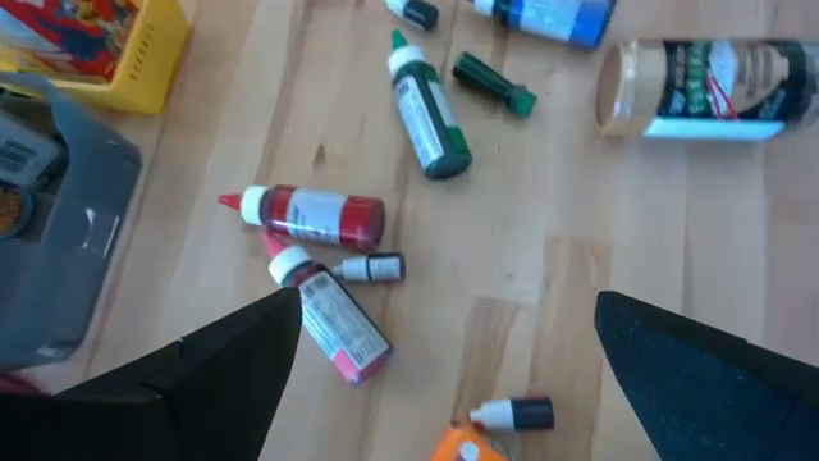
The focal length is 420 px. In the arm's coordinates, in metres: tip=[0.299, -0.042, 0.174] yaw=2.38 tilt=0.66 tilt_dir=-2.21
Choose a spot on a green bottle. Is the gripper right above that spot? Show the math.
Green bottle: at (429, 118)
Going straight down, the gripper lands at: (454, 341)
Gap right in the image ~ -0.012 m
Gap up in the image ~ 0.140 m
Image right, in the arm's axes = (cos(yaw), sin(yaw)) = (cos(2.38), sin(2.38)) = (-0.724, 0.690)
Image up, in the arm's axes = (-sin(yaw), cos(yaw)) = (-0.690, -0.724)
Move = gap right * image right + gap up * image up = -0.012 * (-0.724, 0.690) + 0.140 * (-0.690, -0.724) = (-0.088, -0.110) m
Goal = tip + move = (0.299, -0.042) + (-0.088, -0.110) = (0.211, -0.152) m
Distance to move = sqrt((-0.088)**2 + (-0.110)**2) = 0.141 m
Lined up (within 0.02 m)? 0.141 >= 0.02, so no
